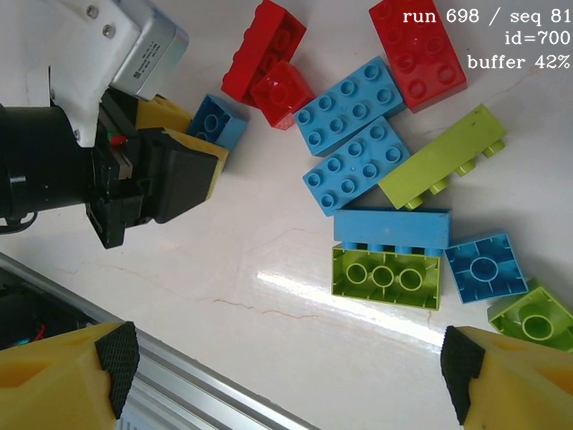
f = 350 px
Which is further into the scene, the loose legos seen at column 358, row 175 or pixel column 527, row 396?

the loose legos seen at column 358, row 175

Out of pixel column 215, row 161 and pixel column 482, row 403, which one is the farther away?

pixel column 215, row 161

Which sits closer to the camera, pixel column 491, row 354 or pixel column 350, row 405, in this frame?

pixel column 491, row 354

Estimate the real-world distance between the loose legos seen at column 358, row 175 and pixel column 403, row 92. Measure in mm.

53 mm

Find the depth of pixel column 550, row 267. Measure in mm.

188 mm

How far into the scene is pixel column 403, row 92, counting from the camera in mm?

197 mm

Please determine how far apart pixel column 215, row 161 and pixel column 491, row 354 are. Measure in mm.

188 mm

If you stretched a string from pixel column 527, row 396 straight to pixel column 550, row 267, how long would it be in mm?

160 mm

